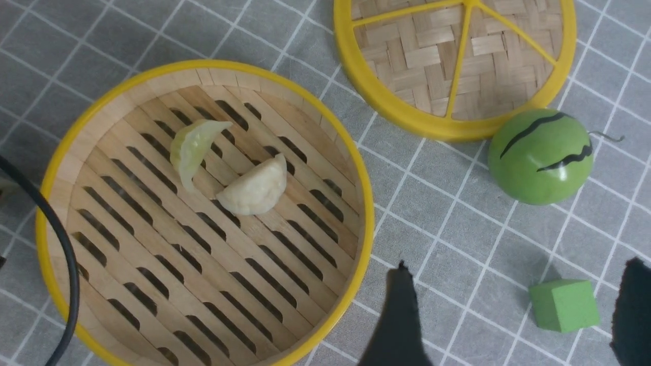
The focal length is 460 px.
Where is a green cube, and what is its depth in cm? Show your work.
Pixel: (566, 311)
Edge pixels: (534, 312), (594, 298)
Size in pixels = √((594 - 534)² + (312 - 298)²) = 62 px
Actual size ≈ 4.7 cm
Depth = focal length · actual size / size in pixels = 460 · 4.7 / 62 = 34.9 cm
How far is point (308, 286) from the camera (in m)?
0.342
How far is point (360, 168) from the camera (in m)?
0.327
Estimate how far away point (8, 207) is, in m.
0.355
